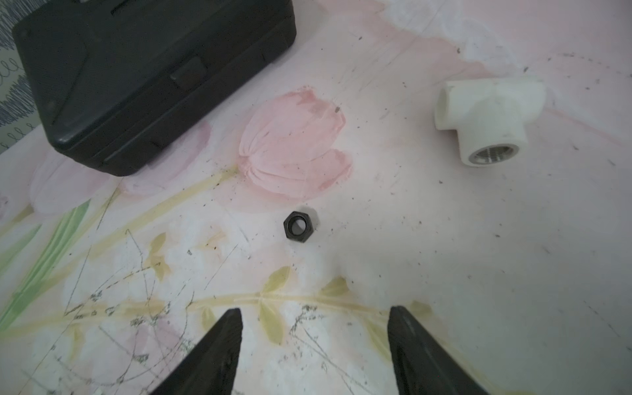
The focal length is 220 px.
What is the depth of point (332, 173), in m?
0.196
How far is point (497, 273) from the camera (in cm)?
15.4
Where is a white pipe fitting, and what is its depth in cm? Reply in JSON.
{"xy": [488, 107], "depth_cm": 16.0}
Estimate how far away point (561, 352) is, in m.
0.136
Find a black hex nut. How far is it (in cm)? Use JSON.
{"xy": [297, 216], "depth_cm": 17.8}
